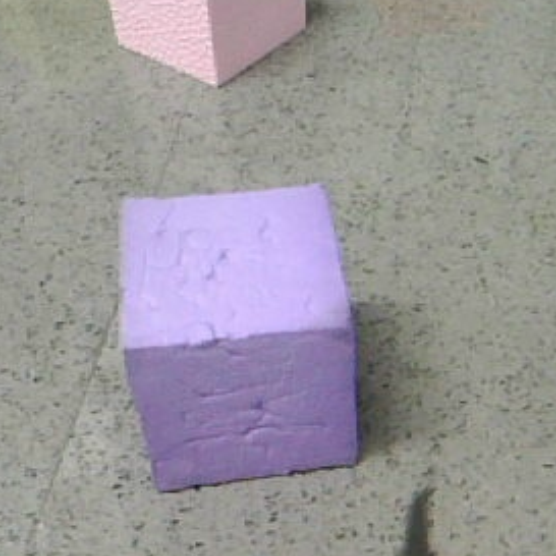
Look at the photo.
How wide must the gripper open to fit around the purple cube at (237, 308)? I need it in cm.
About 5.7 cm across.
